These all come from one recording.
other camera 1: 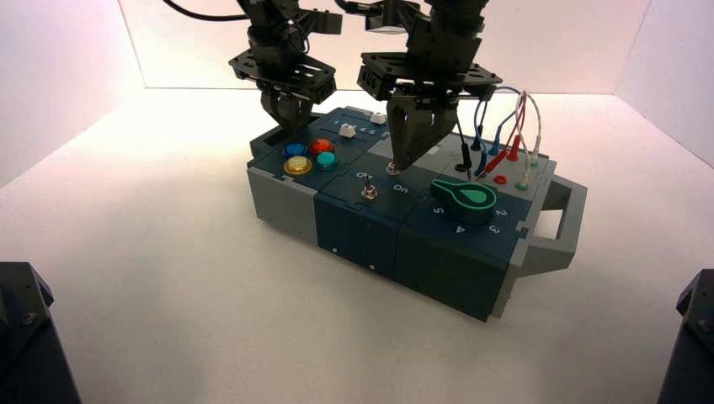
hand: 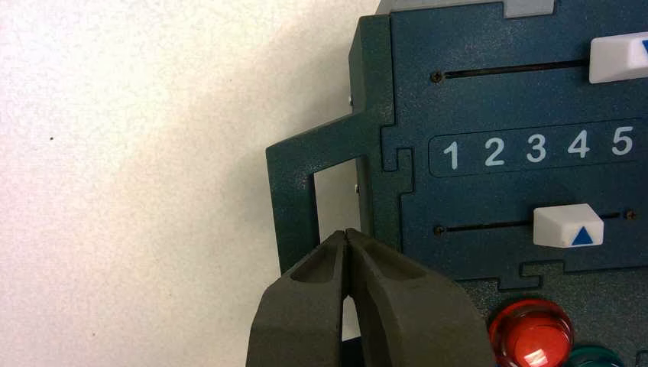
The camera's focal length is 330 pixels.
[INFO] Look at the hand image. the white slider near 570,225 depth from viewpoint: 11.1 cm.
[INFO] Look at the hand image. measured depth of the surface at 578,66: 10.9 cm.
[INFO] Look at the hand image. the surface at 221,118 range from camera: 19.4 cm.
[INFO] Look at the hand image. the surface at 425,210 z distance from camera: 12.1 cm.
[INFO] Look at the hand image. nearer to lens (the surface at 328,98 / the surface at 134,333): The surface at 328,98.
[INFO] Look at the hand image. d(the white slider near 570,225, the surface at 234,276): 18.4 cm.
